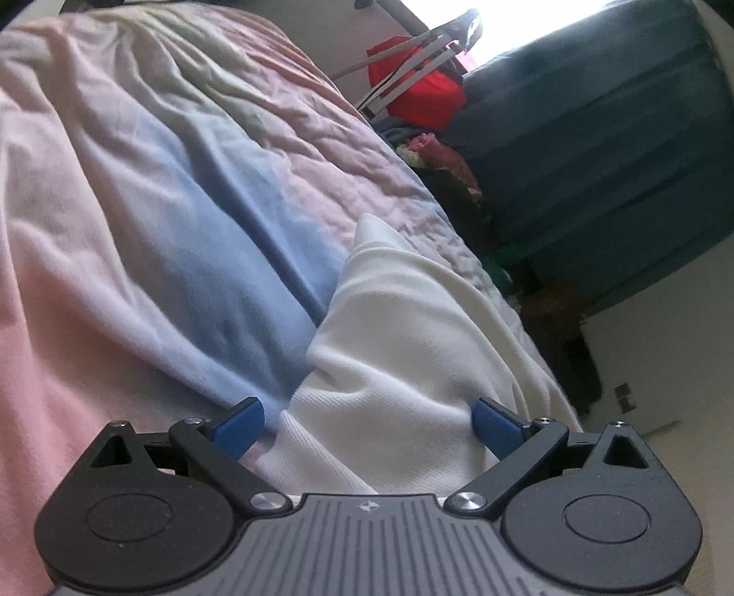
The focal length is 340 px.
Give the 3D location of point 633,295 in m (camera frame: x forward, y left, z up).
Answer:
(1.704, -1.645, 0.140)

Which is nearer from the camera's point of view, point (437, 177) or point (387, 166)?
point (387, 166)

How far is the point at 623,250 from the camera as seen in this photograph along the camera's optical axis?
1545 millimetres

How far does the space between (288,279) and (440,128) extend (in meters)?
1.184

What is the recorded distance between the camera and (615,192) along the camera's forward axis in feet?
4.474

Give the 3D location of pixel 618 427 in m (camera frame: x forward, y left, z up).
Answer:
(0.079, -0.073, -0.033)

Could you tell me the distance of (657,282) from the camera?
1.614 m

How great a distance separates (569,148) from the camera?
50.41 inches

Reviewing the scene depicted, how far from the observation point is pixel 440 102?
1.034 metres

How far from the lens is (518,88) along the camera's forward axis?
1.148m

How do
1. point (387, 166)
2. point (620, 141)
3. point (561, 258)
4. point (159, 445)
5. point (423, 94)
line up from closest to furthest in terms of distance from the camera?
point (159, 445)
point (387, 166)
point (423, 94)
point (620, 141)
point (561, 258)

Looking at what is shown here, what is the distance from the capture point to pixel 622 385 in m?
1.442

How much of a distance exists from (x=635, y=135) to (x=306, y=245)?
183.0cm

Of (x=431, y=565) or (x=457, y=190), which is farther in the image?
(x=457, y=190)

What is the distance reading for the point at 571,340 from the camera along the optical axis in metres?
1.623

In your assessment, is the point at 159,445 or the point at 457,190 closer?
the point at 159,445

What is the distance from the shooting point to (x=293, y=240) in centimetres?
25.9

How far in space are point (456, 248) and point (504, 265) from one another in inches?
28.82

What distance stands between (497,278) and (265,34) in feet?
3.539

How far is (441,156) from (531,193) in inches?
22.58

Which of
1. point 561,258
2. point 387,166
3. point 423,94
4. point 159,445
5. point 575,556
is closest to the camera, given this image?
point 575,556

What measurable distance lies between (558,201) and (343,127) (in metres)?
1.431

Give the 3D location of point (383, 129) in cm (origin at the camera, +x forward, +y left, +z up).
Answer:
(122.3, -4.8, 74.7)
